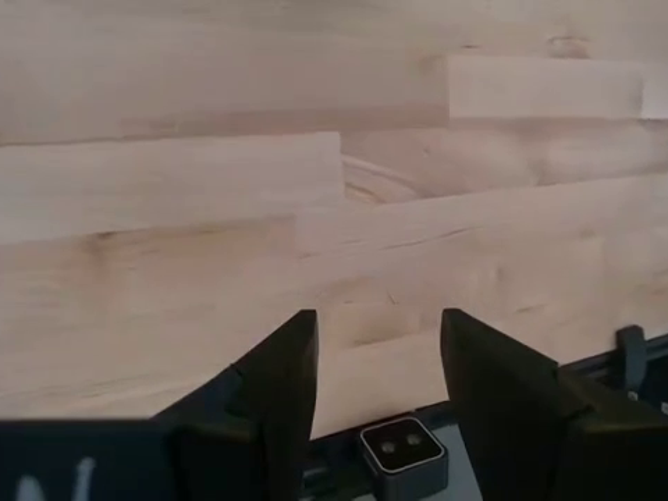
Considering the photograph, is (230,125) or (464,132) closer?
(230,125)

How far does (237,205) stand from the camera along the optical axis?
0.261 meters

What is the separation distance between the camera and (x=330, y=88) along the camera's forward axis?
272 millimetres

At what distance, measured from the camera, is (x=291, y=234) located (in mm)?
275

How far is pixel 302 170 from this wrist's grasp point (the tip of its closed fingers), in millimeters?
179

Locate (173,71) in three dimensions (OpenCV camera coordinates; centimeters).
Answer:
(-8.5, -9.5, 24.0)

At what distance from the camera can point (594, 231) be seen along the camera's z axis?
366 mm

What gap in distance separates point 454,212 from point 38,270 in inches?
9.92

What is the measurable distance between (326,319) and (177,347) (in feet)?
0.299

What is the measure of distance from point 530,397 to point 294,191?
0.220 meters

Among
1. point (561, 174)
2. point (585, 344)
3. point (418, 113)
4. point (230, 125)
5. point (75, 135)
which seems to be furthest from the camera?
point (585, 344)

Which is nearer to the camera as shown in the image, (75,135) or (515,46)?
(75,135)

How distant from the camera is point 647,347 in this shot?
0.408 metres

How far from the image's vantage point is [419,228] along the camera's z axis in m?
0.306

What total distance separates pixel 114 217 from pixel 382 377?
0.643 feet

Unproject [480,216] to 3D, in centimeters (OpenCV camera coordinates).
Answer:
(10.6, -2.5, 32.3)

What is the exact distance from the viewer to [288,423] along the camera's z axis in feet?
0.239

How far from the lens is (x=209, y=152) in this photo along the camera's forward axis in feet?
0.826

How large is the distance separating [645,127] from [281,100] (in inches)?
12.26

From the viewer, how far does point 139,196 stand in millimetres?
242

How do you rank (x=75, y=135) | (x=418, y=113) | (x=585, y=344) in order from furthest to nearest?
(x=585, y=344) > (x=418, y=113) > (x=75, y=135)

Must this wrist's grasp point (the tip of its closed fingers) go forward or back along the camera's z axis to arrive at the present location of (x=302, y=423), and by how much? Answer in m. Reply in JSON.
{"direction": "back", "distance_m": 0.025}

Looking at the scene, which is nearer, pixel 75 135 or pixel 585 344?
pixel 75 135

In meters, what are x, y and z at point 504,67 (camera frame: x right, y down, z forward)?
(0.120, -0.128, 0.314)

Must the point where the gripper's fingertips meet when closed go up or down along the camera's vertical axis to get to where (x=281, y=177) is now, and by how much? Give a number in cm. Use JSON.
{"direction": "up", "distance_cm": 6.3}

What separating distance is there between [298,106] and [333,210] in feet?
0.214

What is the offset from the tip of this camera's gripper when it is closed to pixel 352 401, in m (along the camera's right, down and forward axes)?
(0.001, 0.082, 0.195)
